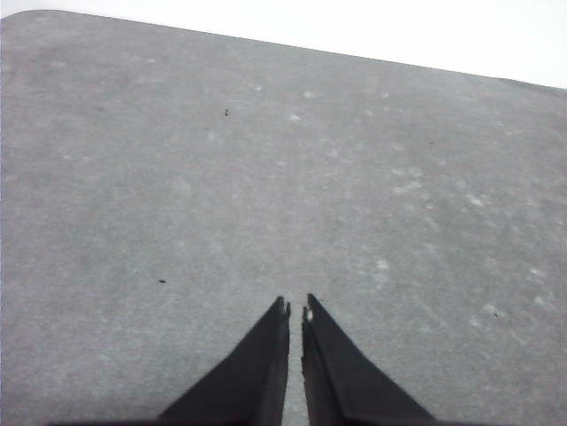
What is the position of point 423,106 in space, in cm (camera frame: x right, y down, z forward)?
(17.9, -14.8, 56.1)

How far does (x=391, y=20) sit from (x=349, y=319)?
1.852ft

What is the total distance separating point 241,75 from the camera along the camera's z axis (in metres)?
0.547

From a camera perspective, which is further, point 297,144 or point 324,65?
point 324,65

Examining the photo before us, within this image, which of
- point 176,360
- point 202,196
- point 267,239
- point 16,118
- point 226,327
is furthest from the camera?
point 16,118

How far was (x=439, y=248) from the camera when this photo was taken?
1.065 feet

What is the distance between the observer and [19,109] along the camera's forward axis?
39.0 cm

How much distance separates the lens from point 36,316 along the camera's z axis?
224 mm

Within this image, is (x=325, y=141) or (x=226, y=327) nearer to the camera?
(x=226, y=327)

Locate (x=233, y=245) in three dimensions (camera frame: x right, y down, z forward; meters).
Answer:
(-0.045, 0.024, 0.291)

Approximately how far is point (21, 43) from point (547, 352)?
0.655 m

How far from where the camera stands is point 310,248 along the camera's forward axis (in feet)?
0.988

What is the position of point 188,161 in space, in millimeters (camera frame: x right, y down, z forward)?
(-97, -46, 367)

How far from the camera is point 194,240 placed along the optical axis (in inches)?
11.36

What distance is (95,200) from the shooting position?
1.005 ft

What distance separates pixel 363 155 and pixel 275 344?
0.353 meters

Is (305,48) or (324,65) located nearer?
(324,65)

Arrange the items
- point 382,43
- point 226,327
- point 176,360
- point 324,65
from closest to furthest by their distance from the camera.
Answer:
point 176,360
point 226,327
point 324,65
point 382,43

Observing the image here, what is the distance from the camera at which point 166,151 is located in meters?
0.375

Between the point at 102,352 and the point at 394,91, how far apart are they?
0.515m

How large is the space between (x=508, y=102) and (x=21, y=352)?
67.8cm

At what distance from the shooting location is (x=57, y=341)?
0.215 meters

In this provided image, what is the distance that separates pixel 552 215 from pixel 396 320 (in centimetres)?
23.3
